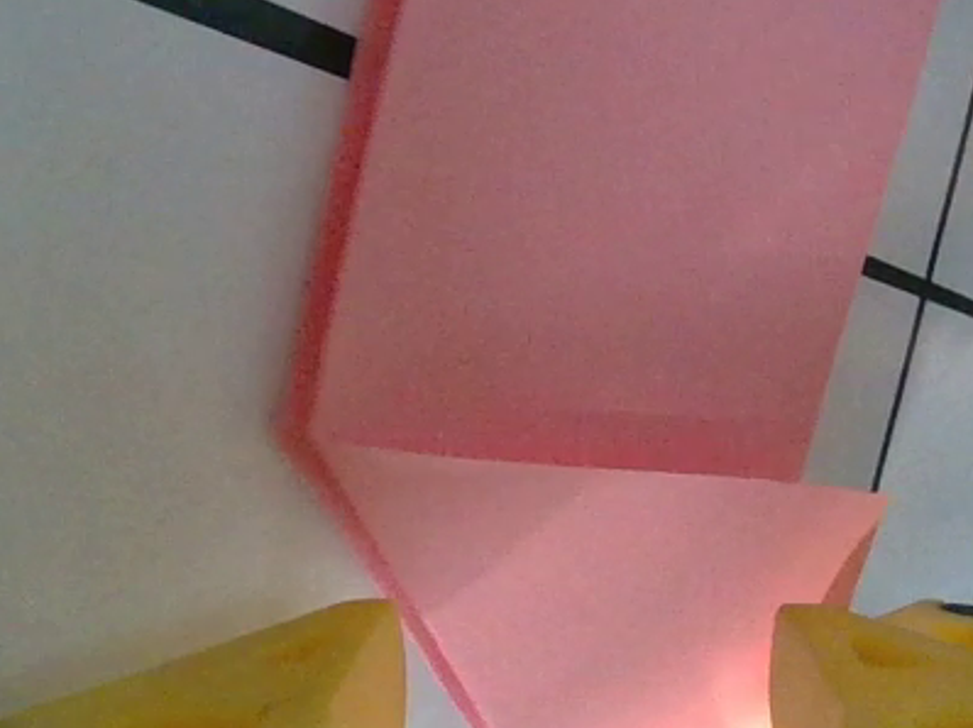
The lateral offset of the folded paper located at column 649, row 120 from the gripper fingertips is 8 millimetres right.
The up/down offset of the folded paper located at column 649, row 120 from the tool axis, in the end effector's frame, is 38 millimetres up.
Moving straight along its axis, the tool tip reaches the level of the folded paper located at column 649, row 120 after 50 millimetres.
